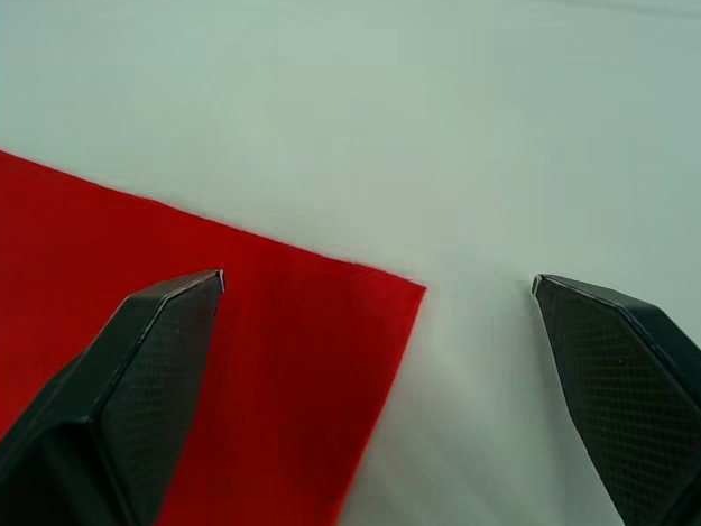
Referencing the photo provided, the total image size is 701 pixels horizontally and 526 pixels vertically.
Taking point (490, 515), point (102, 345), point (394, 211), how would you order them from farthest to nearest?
point (394, 211) → point (490, 515) → point (102, 345)

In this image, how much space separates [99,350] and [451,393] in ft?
0.224

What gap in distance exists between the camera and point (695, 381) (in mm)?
57

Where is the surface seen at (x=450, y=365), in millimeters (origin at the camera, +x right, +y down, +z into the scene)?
(22, 23, 98)

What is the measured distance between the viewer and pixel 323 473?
9.1 centimetres

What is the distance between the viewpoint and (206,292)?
86 mm

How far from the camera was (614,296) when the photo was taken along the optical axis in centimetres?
7.7

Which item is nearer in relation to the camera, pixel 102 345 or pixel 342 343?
pixel 102 345

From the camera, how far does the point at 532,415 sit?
91mm

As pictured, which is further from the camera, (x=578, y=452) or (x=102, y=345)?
(x=578, y=452)

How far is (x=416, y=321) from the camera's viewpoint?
0.103m

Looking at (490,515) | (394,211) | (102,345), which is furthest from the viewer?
(394,211)

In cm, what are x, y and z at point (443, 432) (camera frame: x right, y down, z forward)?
(1.9, 3.5, 9.2)

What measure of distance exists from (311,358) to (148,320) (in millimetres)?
44

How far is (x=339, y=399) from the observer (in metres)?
0.098

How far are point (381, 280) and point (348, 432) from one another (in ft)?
0.117

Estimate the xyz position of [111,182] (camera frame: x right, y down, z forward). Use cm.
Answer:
(-7.6, -2.6, 13.9)

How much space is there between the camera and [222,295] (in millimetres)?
111

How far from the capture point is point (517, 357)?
0.097 meters

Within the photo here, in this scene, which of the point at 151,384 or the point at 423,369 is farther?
the point at 423,369

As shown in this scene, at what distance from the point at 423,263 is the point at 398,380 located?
1.15 inches
